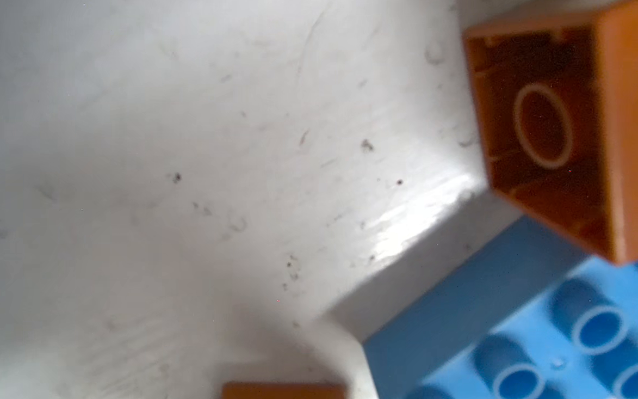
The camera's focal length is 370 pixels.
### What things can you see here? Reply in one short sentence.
There are toy building bricks, one blue and one orange-brown, and part of another orange-brown object, on a scuffed whitish surface.

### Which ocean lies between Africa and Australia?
The Indian Ocean

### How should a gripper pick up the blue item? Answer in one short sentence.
Grip it firmly by two opposite flat sides, keeping clear of the neighbouring brick.

### please estimate depth for the light blue oblong brick seen at [553, 365]
Roughly is fine.
75 mm.

### camera to point [159, 284] distance pls
Roughly is fine.
81 mm.

### Estimate the true distance between point [134, 38] and the light blue oblong brick seen at [553, 365]. Roughly is fine.
98 mm.

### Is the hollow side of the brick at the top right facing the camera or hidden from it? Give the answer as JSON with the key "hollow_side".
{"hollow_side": "facing the camera"}

